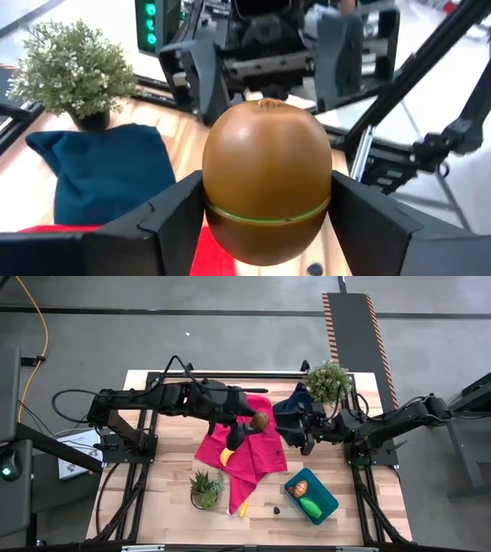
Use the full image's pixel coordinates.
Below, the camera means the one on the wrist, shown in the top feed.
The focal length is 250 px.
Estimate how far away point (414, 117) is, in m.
2.643
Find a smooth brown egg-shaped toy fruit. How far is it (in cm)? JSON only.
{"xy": [267, 183], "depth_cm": 7.9}
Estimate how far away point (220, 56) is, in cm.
19.6
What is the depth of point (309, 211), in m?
0.085
